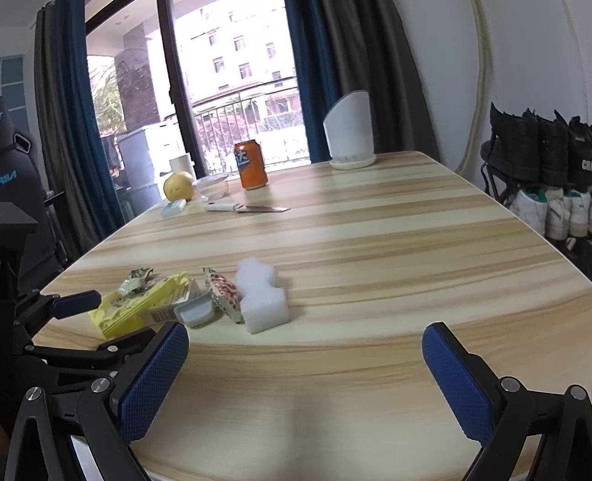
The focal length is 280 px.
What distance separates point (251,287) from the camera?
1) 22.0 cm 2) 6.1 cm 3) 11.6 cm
1) 22.0 cm
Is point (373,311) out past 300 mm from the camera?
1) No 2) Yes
1) No
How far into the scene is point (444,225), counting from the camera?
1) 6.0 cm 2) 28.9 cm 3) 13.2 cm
2) 28.9 cm
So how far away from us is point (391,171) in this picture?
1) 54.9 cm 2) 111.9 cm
1) 54.9 cm
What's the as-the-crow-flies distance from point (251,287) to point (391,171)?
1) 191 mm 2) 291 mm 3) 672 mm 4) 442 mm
4) 442 mm
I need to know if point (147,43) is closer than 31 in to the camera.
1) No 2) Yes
1) No
